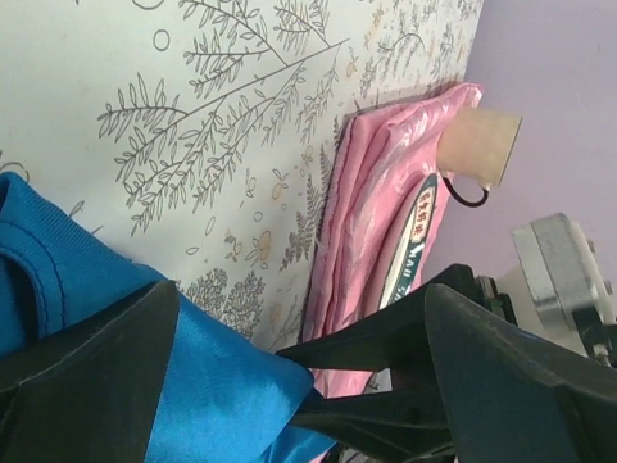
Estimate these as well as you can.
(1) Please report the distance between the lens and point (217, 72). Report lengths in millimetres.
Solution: about 163 mm
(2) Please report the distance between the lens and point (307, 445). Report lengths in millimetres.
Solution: about 293 mm
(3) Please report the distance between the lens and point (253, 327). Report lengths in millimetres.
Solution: about 259 mm
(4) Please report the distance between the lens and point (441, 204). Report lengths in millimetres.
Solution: about 730 mm
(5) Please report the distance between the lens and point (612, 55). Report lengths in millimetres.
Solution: about 643 mm
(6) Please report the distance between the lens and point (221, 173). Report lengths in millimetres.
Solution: about 185 mm
